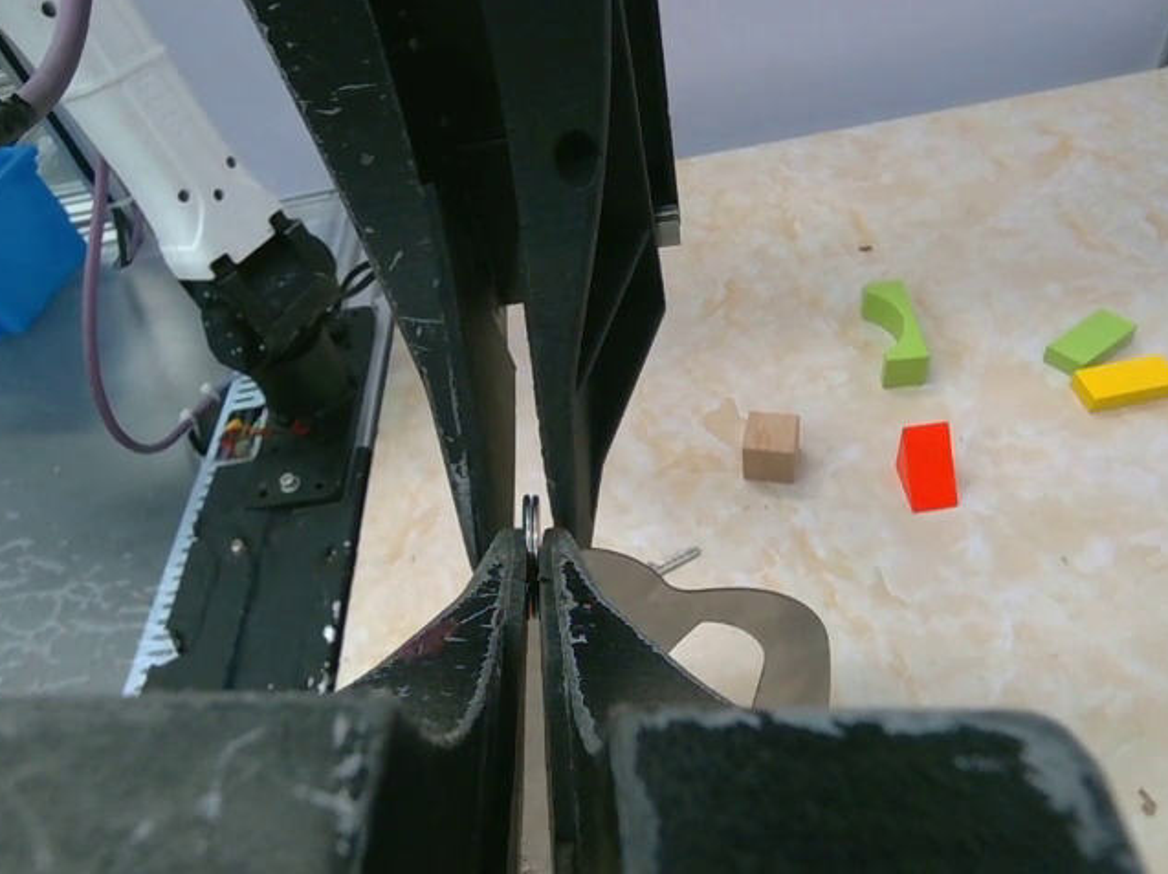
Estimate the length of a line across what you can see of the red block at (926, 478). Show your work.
True span ≈ 4.8 cm
Edge pixels: (920, 426), (931, 510)
Span in pixels = √((931 - 920)² + (510 - 426)²) = 85 px
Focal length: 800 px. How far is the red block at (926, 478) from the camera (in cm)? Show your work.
Depth = focal length × true span / span in pixels = 800 × 4.8 / 85 = 45.2 cm
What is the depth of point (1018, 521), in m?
0.429
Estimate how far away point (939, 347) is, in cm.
52.2
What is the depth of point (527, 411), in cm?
56.1
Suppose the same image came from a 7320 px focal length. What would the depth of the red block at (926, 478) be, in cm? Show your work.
Depth = focal length × true span / span in pixels = 7320 × 4.8 / 85 = 413.4 cm
